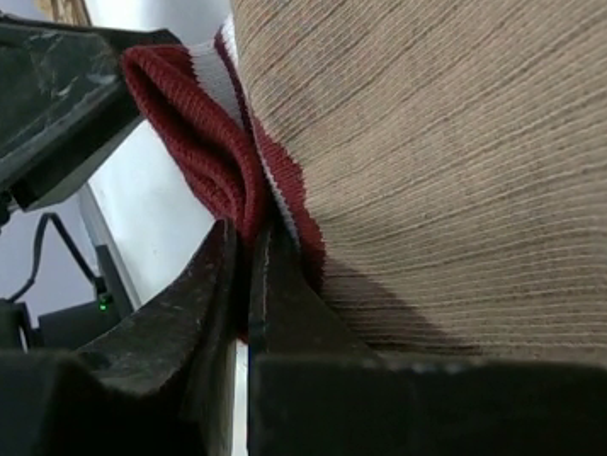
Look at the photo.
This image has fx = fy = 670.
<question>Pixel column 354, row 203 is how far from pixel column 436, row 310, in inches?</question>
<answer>0.9 inches</answer>
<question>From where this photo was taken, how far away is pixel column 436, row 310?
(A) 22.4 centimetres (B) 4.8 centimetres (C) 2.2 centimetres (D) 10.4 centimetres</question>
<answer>(D)</answer>
